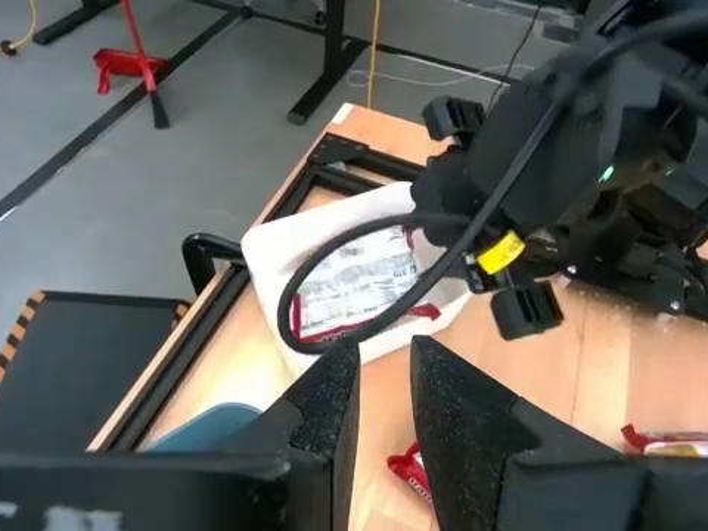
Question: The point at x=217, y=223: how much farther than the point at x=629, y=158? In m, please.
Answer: approximately 1.41m

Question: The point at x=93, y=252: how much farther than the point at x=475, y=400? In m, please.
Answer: approximately 1.43m

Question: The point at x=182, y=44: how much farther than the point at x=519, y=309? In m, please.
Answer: approximately 1.94m

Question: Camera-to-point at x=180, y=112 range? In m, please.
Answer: approximately 1.95m

